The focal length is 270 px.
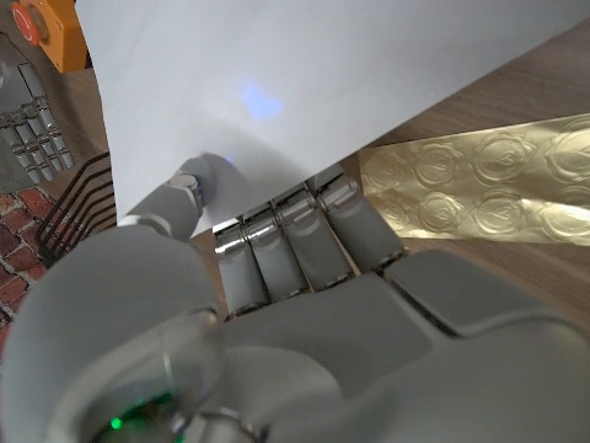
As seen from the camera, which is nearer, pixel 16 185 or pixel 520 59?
pixel 520 59

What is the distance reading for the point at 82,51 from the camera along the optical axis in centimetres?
30.0

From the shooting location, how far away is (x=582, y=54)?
7.00 inches

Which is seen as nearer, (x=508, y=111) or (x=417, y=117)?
(x=508, y=111)

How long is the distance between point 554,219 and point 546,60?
91 millimetres

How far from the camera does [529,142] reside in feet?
0.641

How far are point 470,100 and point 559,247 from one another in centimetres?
11.6

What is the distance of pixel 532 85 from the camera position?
0.192 m

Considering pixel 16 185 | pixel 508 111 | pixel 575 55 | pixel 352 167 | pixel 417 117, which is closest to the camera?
pixel 575 55

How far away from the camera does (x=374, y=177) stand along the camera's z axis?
24.8 cm

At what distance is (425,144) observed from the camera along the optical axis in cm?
22.2

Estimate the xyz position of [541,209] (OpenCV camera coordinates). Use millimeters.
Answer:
(162, -7, 209)

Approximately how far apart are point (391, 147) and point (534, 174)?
0.286 ft

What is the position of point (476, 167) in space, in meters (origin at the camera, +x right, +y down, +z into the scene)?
(0.126, -0.034, 0.215)

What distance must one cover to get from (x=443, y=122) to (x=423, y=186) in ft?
0.145

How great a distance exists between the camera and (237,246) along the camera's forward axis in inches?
4.61

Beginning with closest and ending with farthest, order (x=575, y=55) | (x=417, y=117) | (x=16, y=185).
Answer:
1. (x=575, y=55)
2. (x=417, y=117)
3. (x=16, y=185)

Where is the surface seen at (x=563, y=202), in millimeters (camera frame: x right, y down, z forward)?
(168, -11, 201)

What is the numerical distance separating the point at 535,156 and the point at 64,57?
1.468ft

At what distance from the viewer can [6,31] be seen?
0.455 metres

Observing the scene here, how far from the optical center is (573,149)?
18.7cm

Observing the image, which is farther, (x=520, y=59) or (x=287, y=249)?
(x=520, y=59)

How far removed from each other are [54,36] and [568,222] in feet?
1.581
